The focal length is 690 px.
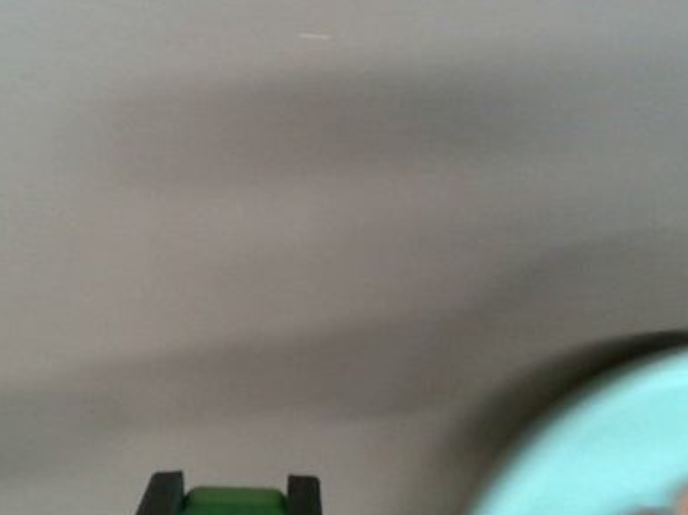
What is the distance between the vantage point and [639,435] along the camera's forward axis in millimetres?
272

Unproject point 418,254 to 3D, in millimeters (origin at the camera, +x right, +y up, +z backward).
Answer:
(25, 1, -237)

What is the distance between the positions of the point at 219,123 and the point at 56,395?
108 millimetres

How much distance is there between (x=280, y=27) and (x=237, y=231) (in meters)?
0.064

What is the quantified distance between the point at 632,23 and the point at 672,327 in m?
0.112

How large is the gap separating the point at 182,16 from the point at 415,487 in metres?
0.188

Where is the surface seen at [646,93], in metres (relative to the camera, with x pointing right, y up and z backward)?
(0.099, 0.054, -0.235)

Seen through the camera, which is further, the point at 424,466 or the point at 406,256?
the point at 424,466

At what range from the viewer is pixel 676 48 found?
232 millimetres

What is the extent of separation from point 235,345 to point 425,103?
0.333ft

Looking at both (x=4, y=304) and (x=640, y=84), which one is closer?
(x=4, y=304)

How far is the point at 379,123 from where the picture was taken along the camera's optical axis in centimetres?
22.0

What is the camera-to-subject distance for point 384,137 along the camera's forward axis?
0.222 meters

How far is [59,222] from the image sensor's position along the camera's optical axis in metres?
0.209

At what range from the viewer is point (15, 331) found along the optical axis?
0.712ft

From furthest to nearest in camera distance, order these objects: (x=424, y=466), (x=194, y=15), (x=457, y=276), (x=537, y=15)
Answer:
1. (x=424, y=466)
2. (x=457, y=276)
3. (x=537, y=15)
4. (x=194, y=15)

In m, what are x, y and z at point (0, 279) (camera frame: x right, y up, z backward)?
(-0.110, -0.007, -0.211)

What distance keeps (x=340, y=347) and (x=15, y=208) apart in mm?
117

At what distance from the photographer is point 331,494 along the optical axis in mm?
261

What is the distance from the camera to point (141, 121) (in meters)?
0.205

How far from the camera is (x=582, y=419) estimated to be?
260mm

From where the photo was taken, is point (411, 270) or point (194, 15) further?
point (411, 270)

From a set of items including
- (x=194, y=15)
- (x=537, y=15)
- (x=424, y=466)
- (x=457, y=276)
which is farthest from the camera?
(x=424, y=466)
